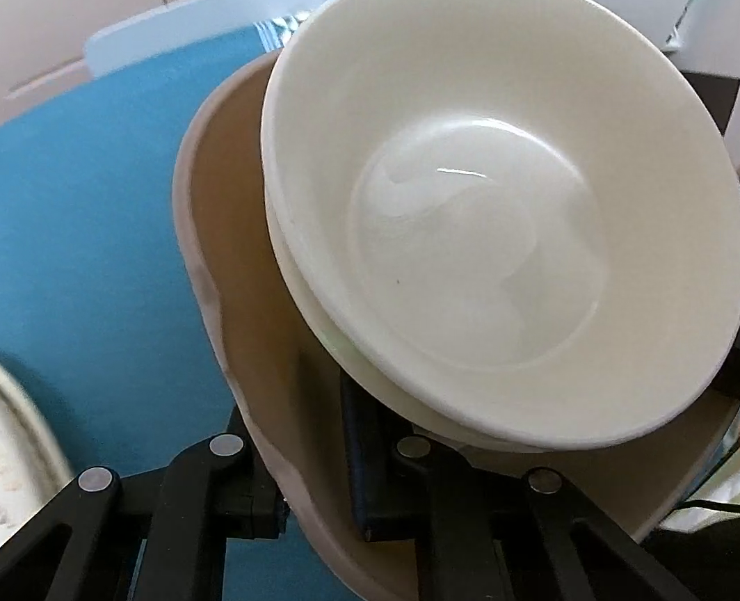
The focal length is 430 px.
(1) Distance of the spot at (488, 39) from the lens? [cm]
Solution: 10 centimeters
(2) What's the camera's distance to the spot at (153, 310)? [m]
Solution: 0.21 meters
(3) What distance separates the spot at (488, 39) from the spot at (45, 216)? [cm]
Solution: 28 centimeters
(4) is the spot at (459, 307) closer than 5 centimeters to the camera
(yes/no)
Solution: No
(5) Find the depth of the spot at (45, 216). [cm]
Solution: 22 centimeters
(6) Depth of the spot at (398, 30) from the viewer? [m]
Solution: 0.10 meters
